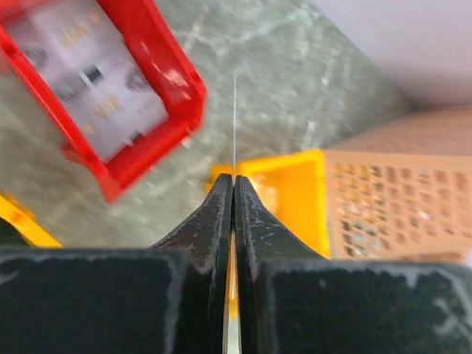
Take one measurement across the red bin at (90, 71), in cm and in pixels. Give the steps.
Physical size ≈ 11.8 cm
Edge pixels: (39, 102), (167, 26)
Apparent size = √((167 − 39)² + (102 − 26)²) = 149 px
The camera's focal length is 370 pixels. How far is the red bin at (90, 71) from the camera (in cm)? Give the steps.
Distance = focal length × physical size / apparent size = 370 × 11.8 / 149 = 29.3 cm
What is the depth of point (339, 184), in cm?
53.3
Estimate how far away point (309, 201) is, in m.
0.441
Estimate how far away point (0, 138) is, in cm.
30.4
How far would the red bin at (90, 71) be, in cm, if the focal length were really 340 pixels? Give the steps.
Distance = focal length × physical size / apparent size = 340 × 11.8 / 149 = 26.9 cm
